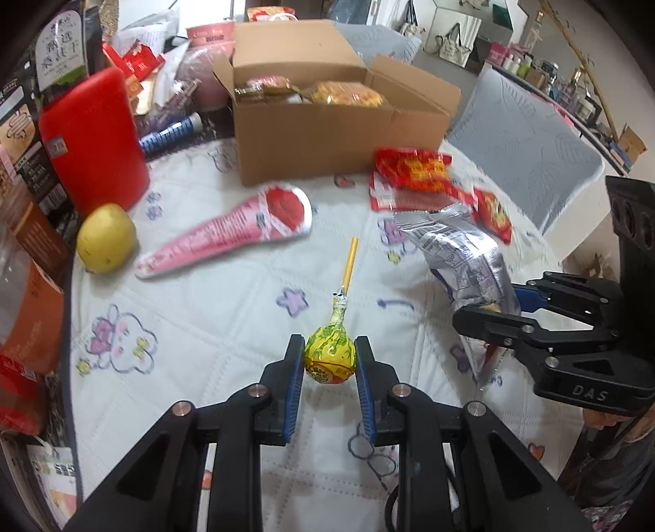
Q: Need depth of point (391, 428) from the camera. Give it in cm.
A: About 6.4 centimetres.
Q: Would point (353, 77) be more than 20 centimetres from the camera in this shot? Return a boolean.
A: True
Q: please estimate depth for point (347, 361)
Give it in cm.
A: About 10.3 centimetres.
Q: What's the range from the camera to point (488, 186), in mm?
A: About 298 millimetres.
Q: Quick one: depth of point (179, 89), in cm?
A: About 23.5 centimetres.
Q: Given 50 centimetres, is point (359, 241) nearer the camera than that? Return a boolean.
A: True
